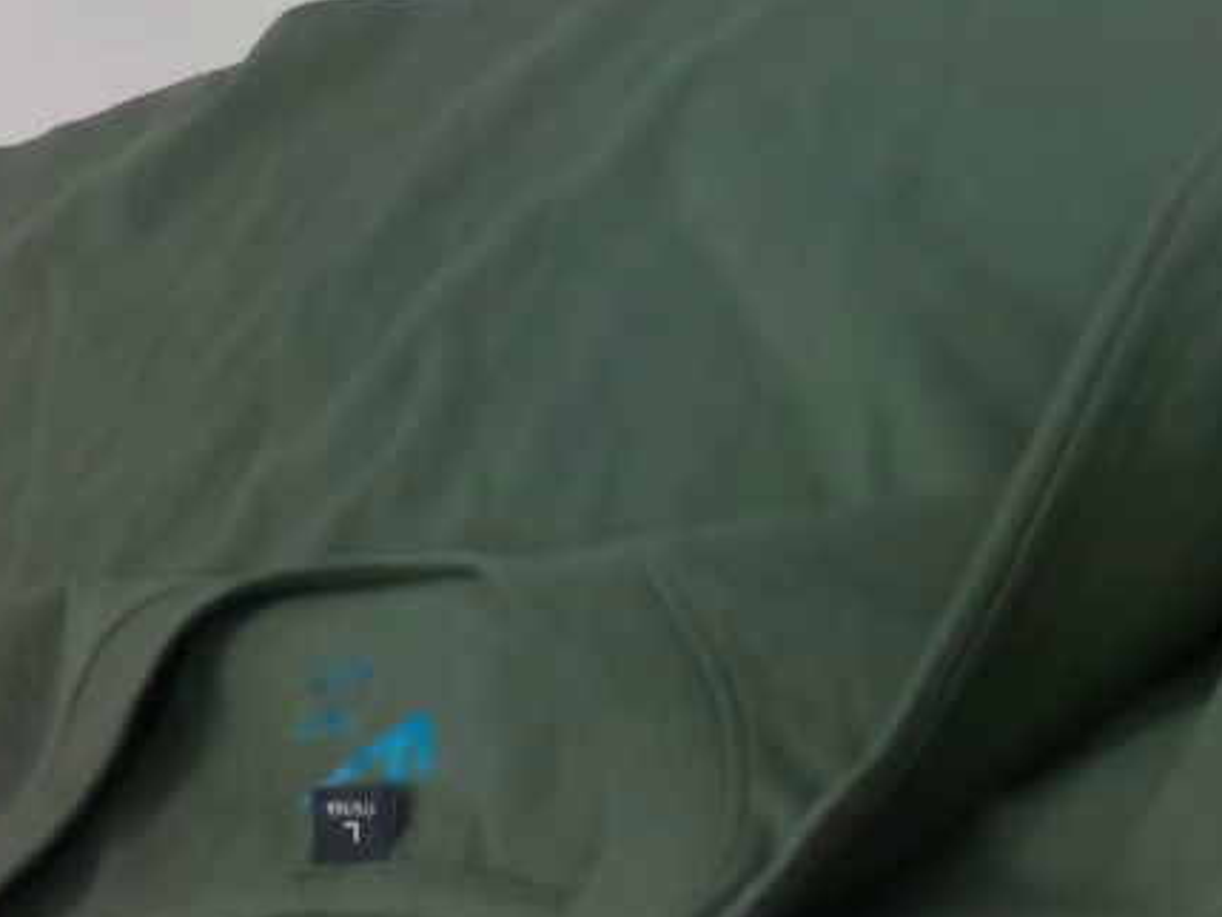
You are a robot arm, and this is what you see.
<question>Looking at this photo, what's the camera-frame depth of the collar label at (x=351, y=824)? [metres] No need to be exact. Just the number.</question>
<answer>0.32</answer>
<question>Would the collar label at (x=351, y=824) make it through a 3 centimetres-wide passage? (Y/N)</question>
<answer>Y</answer>
